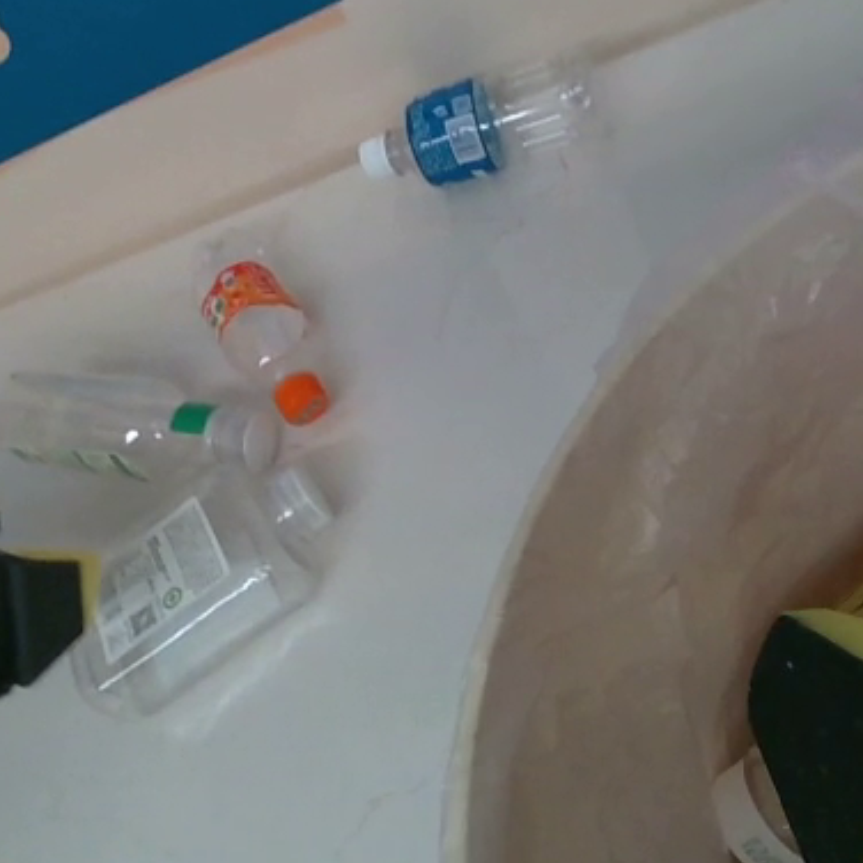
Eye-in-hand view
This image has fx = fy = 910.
tool tip to the white label @ (187,579), distance please
In centimeters, please.
Answer:
41.7
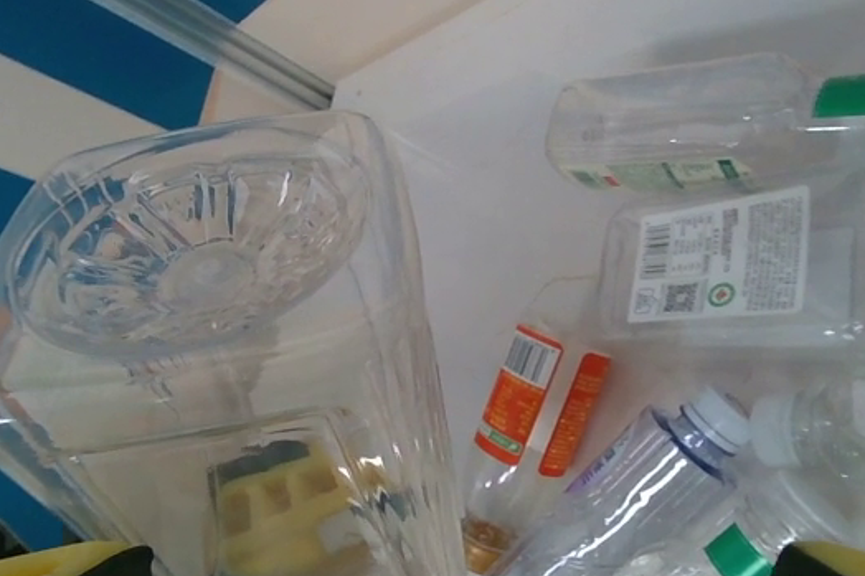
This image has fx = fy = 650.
tool tip to the loose bottles @ (710,271), distance please
In centimeters, please.
Answer:
25.7
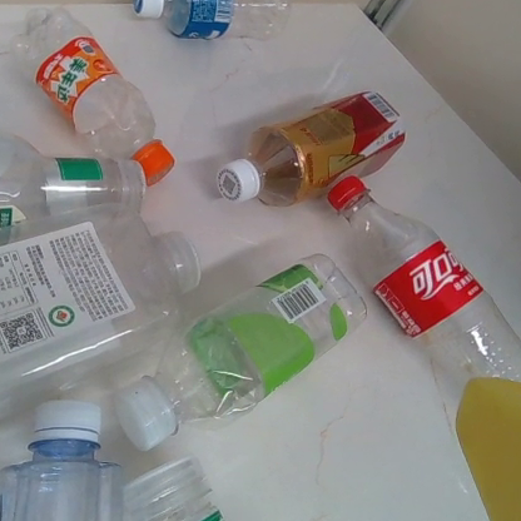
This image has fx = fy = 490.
tool tip to the green-labelled bottle @ (259,340), distance please
In centimeters, please.
Answer:
17.7
